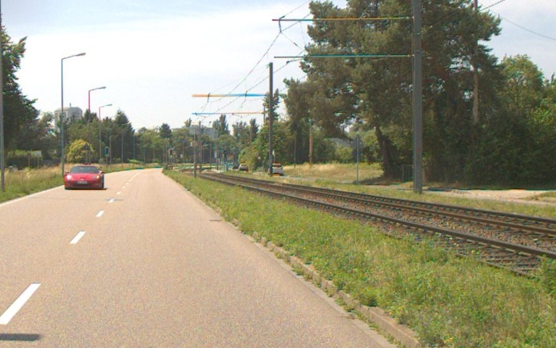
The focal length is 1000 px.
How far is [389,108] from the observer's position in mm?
62063

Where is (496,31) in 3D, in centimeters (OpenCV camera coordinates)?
(1255, -786, 5924)

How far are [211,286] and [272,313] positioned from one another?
222 centimetres

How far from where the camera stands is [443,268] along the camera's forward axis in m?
11.8

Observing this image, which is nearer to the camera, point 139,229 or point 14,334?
point 14,334

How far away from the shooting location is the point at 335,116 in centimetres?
7805

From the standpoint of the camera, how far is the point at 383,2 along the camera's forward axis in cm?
6431

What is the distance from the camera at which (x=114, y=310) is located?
33.9ft

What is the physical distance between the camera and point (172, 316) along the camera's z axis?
9.90 m

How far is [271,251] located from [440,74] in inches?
1867

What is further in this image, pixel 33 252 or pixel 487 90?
pixel 487 90

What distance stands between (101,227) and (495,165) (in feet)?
136

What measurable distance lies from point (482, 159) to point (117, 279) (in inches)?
1941

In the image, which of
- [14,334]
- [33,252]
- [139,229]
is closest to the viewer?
[14,334]

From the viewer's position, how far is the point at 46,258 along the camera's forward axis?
15374mm

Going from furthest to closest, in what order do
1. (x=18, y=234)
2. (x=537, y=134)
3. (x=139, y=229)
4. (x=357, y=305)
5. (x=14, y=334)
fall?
(x=537, y=134)
(x=139, y=229)
(x=18, y=234)
(x=357, y=305)
(x=14, y=334)

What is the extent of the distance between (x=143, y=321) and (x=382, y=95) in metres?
53.6

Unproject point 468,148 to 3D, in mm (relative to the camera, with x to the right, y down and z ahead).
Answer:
(11233, -1458, 60849)

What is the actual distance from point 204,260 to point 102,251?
216 cm

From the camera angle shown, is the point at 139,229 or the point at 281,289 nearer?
the point at 281,289

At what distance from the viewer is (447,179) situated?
66.7 metres

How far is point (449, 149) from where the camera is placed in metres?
64.3

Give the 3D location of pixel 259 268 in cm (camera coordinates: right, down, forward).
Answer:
(-28, 131, 1453)
